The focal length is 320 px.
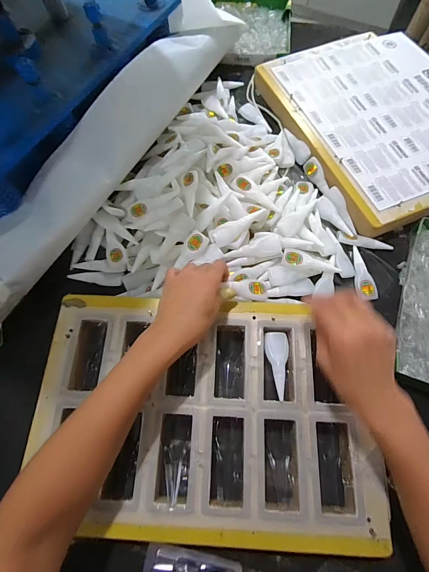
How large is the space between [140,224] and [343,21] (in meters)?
2.396

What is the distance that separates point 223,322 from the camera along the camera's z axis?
427 mm

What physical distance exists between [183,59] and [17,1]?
12.16 inches

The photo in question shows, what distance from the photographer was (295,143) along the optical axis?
574 millimetres

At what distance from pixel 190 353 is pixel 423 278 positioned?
36.1 centimetres

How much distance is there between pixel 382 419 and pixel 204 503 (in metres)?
0.212

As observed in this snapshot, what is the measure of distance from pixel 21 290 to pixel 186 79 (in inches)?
17.70

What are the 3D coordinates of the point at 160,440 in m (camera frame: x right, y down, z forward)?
(-0.065, 0.185, 0.377)

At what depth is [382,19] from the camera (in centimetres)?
187.6

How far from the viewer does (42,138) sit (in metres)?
0.442

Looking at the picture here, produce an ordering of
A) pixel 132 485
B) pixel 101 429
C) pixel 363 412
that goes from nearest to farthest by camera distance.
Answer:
pixel 101 429
pixel 363 412
pixel 132 485

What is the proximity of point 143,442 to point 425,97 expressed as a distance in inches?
29.16

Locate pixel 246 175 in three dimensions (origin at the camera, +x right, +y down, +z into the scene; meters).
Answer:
(0.051, -0.177, 0.504)

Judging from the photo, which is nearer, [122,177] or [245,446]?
[245,446]

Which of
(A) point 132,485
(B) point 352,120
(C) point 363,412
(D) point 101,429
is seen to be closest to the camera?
(D) point 101,429

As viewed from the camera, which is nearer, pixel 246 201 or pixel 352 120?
pixel 246 201

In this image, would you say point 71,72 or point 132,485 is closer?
point 132,485

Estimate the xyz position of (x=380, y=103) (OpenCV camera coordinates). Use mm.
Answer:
(303, -334, 577)

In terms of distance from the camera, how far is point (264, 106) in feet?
2.082

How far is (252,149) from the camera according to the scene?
0.561 metres

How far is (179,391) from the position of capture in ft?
1.303

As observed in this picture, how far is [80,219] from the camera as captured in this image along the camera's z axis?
0.484 m

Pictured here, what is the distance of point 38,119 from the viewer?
438 mm
